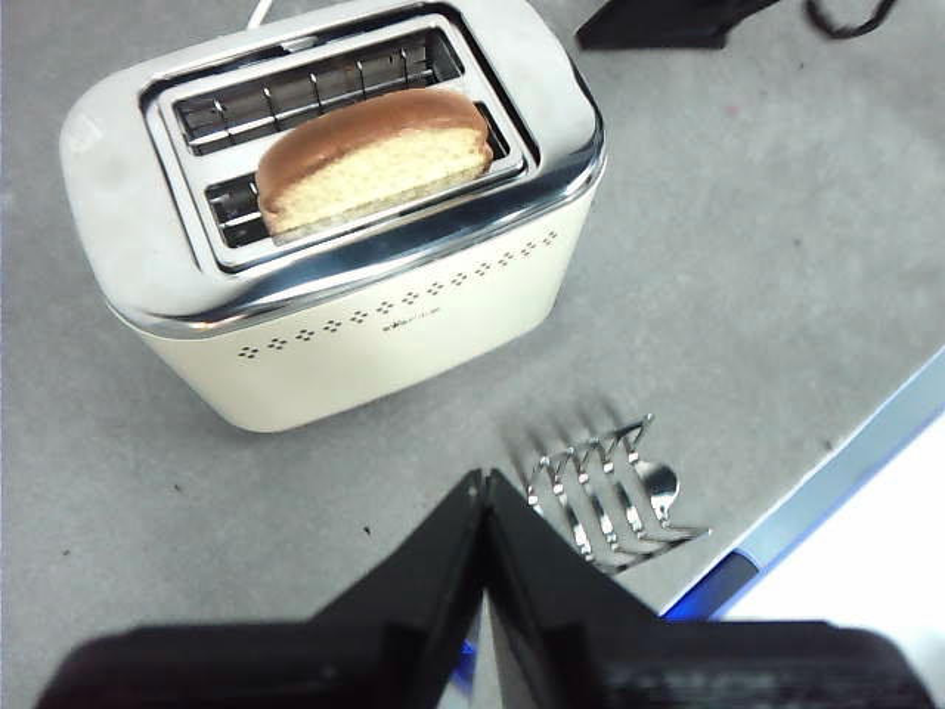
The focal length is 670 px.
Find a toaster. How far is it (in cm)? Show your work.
Position in the image: (297, 331)
Endpoints: (99, 285), (598, 115)
Size in pixels = sqrt((598 - 99)**2 + (285 - 115)**2) = 527 px
Physical size ~ 24.2 cm
Depth = focal length * physical size / size in pixels = 670 * 24.2 / 527 = 30.8 cm
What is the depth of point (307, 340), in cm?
32.5
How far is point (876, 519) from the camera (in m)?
0.466
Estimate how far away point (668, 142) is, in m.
0.558
